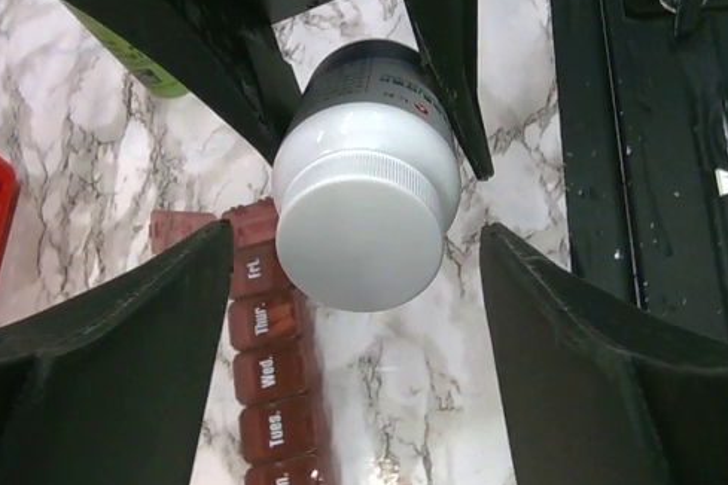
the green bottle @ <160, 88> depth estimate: 41.1 cm
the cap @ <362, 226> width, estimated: 3.7 cm
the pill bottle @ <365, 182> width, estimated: 4.8 cm
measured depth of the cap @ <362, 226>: 13.0 cm
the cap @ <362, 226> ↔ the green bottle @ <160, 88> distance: 32.7 cm
